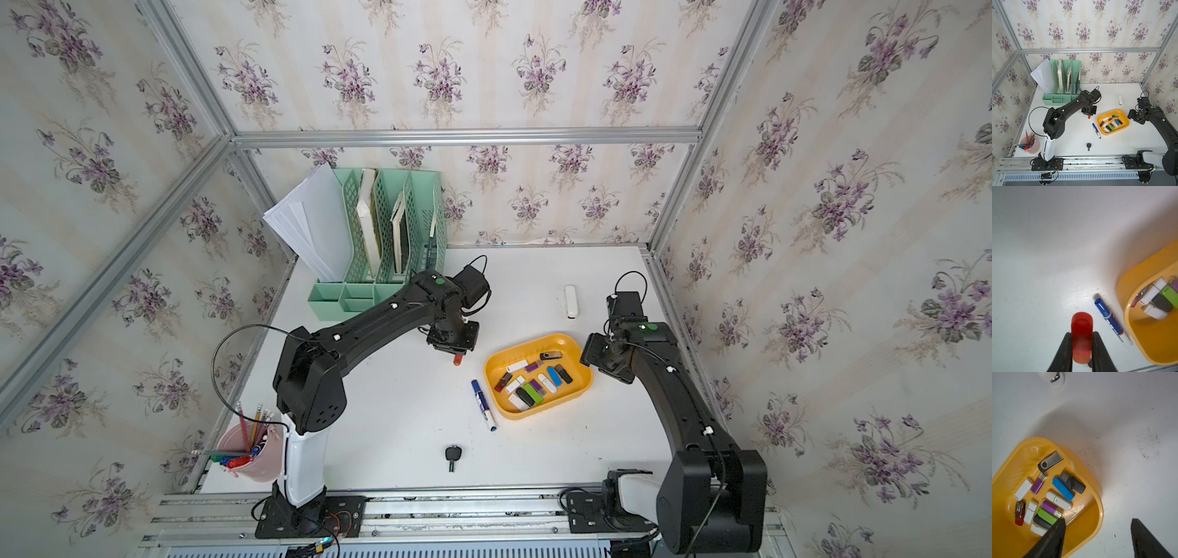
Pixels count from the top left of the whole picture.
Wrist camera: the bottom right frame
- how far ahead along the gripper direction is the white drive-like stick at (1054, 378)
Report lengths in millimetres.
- About 147 millimetres.
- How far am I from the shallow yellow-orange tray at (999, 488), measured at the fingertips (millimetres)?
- Looks like 199 millimetres.
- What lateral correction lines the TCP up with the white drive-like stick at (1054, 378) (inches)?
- Something like 2.7 inches left.
